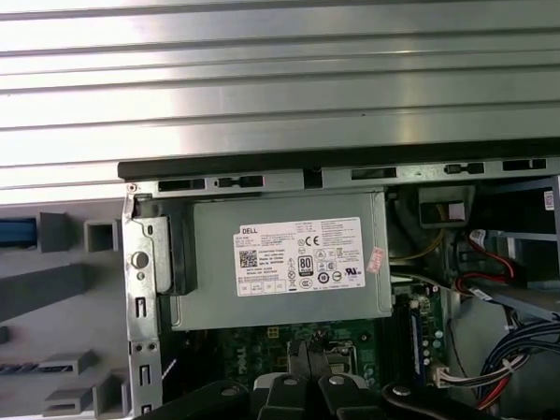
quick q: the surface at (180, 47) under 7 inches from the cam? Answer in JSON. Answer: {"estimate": false}
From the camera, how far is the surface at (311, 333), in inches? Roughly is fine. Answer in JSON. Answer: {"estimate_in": 14}
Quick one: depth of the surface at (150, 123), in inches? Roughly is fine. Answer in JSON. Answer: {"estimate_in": 15}
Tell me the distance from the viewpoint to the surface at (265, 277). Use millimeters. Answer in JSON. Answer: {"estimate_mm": 220}
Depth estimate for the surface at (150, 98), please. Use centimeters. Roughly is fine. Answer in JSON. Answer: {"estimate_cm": 38}
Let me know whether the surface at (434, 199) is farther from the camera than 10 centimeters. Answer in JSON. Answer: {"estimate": true}
